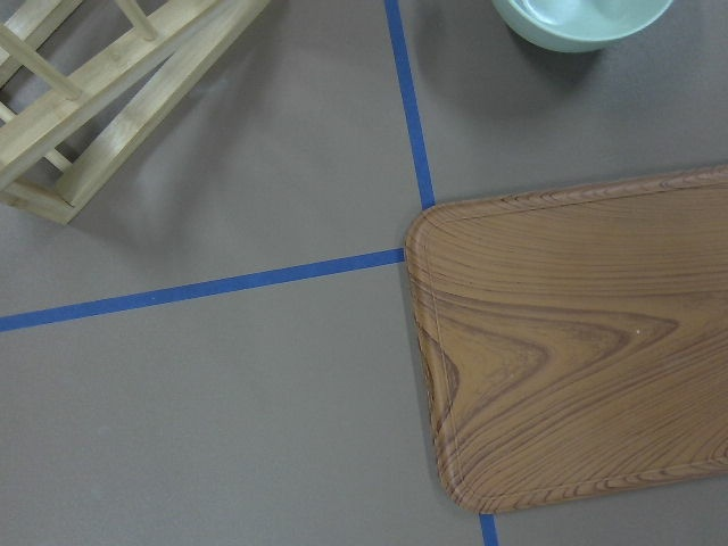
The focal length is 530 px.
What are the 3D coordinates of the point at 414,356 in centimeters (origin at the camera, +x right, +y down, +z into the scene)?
(3.5, 5.6, 36.8)

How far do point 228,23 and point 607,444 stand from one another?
38.6 cm

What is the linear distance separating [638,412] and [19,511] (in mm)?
423

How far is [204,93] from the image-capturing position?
37.6 cm

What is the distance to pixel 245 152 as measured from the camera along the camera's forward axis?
374mm

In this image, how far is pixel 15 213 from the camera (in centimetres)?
36.6

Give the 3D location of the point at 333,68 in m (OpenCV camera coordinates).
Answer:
(-0.022, -0.149, 0.380)

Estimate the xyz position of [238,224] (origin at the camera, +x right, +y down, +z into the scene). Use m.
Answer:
(-0.088, -0.036, 0.371)

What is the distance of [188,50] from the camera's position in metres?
0.359

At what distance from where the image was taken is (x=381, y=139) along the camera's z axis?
14.89 inches

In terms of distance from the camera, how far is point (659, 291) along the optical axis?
0.363 m

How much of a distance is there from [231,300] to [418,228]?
0.454ft

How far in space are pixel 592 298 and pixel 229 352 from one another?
25.1cm

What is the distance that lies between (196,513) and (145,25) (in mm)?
306

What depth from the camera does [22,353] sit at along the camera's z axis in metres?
0.360

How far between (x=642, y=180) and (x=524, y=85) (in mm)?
106

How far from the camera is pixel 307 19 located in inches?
15.04

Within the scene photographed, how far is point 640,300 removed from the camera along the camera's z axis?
36.2 cm
